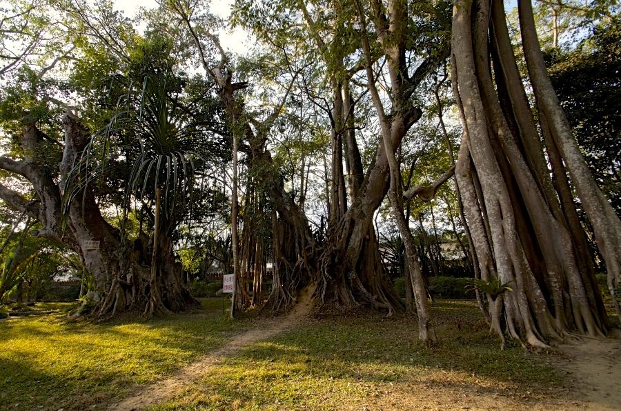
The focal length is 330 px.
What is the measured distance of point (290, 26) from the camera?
25.1 ft

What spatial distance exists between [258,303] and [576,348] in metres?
6.83

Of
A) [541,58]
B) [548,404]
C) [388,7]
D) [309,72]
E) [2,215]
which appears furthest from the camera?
[2,215]

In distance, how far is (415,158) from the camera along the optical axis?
10.0m

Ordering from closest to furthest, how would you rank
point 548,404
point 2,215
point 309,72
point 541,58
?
point 548,404 → point 541,58 → point 309,72 → point 2,215

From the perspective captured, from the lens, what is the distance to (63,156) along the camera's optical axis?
9039 mm

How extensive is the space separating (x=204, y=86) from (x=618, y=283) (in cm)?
1037

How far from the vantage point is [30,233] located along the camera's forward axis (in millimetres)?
9625

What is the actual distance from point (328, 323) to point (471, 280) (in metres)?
3.08

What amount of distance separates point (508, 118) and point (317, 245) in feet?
17.1

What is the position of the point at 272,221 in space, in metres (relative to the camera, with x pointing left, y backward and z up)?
(1.00, -8.88, -0.43)

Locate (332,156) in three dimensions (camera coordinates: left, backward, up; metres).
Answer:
(-0.59, -8.79, 1.30)

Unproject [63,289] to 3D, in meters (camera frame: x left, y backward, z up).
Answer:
(13.08, -17.62, -4.43)

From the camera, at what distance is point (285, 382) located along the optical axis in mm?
3359

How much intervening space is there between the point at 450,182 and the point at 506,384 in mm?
12367

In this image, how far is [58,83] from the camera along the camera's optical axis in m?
9.59

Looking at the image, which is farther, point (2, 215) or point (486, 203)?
point (2, 215)

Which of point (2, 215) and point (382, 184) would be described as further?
point (2, 215)

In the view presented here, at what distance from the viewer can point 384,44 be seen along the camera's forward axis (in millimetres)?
5250

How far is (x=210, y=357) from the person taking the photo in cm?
450

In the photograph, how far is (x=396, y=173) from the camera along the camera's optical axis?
5062 mm

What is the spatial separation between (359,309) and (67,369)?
545 cm
